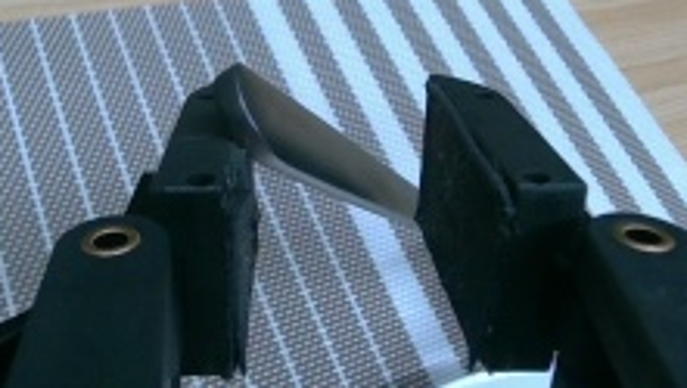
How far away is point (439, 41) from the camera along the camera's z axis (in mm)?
268

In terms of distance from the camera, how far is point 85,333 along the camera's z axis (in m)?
0.062

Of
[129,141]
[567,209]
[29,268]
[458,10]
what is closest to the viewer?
[567,209]

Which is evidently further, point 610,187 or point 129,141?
point 610,187

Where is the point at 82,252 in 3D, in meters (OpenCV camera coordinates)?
(-0.029, 0.006, 0.072)

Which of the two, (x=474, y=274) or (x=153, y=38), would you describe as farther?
(x=153, y=38)

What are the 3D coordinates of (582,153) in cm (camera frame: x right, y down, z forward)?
(9.1, -1.6, 26.3)

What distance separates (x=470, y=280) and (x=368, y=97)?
0.508 ft

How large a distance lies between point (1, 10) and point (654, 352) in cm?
21.5

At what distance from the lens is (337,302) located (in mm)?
200

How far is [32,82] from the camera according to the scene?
20.1cm

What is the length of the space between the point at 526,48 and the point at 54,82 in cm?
18.6

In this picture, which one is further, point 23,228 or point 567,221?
point 23,228

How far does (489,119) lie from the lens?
0.320 feet

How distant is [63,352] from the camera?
59 mm

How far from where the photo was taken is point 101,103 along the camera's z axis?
206 mm

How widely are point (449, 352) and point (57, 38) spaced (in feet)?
0.517

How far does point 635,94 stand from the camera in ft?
0.955

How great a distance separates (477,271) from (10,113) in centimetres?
16.0

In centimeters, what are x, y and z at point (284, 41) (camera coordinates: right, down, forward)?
(-2.2, -5.5, 24.2)

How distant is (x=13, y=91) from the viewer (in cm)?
19.8

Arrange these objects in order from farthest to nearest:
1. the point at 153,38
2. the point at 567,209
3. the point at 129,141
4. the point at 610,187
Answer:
the point at 610,187, the point at 153,38, the point at 129,141, the point at 567,209
